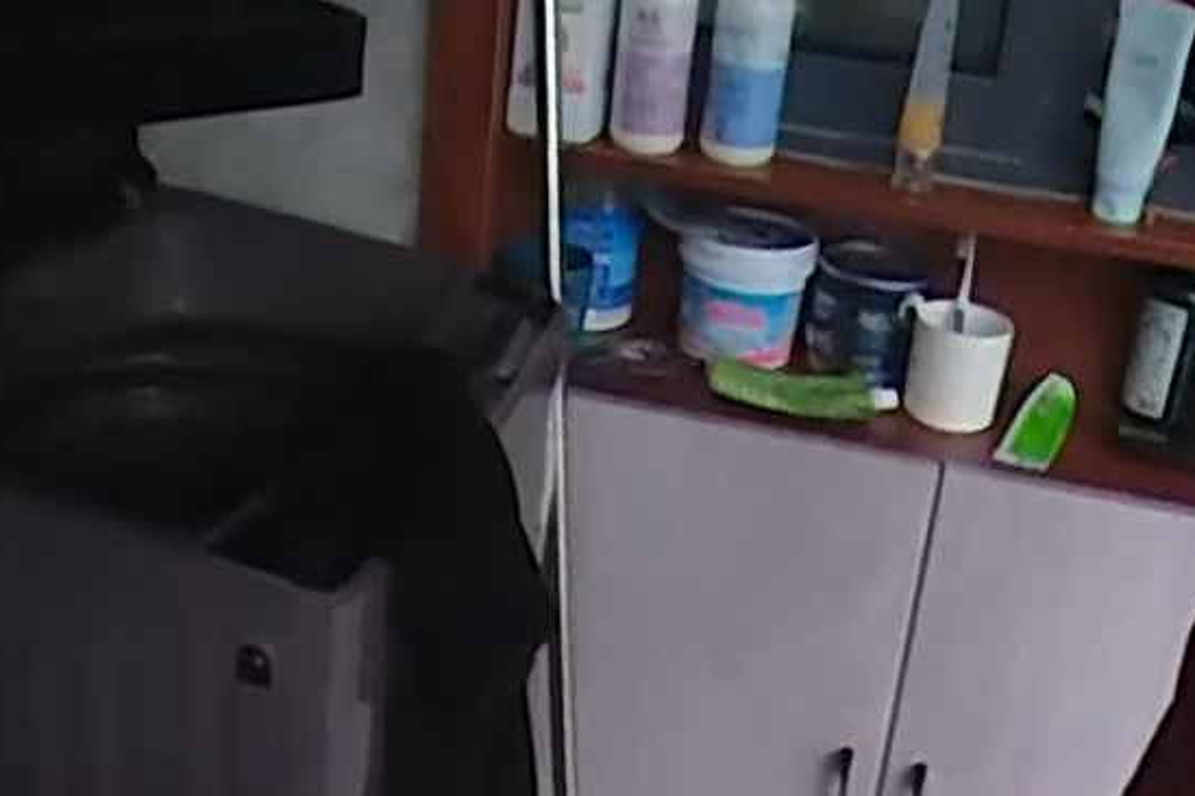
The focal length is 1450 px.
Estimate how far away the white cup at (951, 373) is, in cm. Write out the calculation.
Opposite edges: (956, 299), (956, 434)
True size ≈ 12.1 cm
Size in pixels = 434 − 299 = 135 px
Depth = focal length × true size / size in pixels = 1450 × 12.1 / 135 = 130.0 cm
